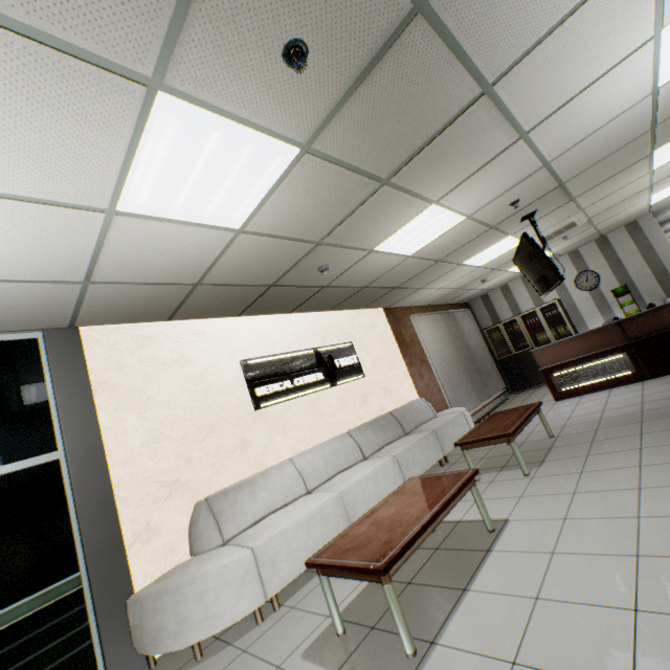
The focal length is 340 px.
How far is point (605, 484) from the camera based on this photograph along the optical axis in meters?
3.13

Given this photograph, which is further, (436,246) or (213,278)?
(436,246)

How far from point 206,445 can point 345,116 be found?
3.72 metres

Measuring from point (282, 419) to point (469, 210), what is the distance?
3861 mm

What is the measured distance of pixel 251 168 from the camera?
238 centimetres

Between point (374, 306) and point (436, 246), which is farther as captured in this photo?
point (374, 306)

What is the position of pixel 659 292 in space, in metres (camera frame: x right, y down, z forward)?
(8.12, -1.06, 8.40)

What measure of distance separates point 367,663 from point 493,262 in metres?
7.32

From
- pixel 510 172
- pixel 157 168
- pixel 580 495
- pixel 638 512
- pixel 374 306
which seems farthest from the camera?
pixel 374 306

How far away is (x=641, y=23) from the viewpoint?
7.84ft

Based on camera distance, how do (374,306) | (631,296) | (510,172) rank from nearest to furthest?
(510,172)
(374,306)
(631,296)

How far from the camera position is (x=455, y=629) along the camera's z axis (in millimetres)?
2084

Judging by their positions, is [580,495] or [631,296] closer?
[580,495]

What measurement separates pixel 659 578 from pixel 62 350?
507 centimetres

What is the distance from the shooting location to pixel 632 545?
223cm

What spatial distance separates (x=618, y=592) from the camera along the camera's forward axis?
192 cm

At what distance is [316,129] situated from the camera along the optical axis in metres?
2.26

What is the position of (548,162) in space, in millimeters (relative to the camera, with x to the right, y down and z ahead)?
(2498, -2019, 3928)

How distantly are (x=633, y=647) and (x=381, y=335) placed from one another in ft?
19.8

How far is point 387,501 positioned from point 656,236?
9.94m

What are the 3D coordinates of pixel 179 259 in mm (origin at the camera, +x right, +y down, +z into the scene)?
(-1445, -705, 3113)

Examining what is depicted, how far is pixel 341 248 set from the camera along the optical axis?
4113mm

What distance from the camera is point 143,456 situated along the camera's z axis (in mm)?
3592
